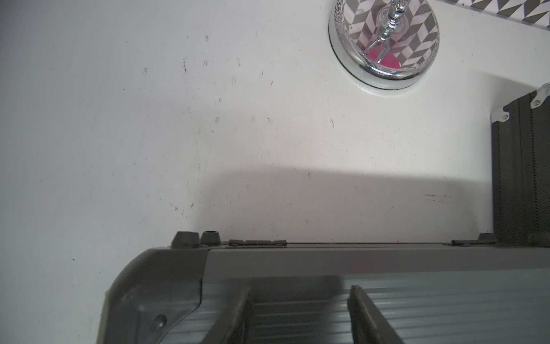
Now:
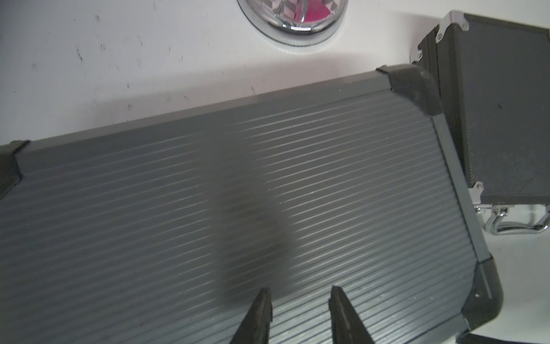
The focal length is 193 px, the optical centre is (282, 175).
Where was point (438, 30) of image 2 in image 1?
[534, 96]
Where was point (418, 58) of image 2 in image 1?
[502, 119]
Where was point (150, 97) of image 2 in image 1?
[237, 113]
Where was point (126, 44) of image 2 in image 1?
[225, 63]
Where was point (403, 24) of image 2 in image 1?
[485, 83]
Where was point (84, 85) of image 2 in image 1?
[183, 93]
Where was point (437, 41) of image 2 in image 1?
[533, 107]
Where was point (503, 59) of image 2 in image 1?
out of view
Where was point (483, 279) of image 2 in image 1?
out of view
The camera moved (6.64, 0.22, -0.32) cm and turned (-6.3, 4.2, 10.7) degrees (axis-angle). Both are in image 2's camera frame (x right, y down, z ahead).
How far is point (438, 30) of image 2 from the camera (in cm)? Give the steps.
Same point in image 1: (534, 96)
Lens distortion: small, but non-square pixels can throw off triangulation
Estimated depth ≈ 23.7 cm
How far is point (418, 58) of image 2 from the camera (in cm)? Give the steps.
Same point in image 1: (502, 119)
Lens distortion: small, but non-square pixels can throw off triangulation
Estimated depth ≈ 26.9 cm
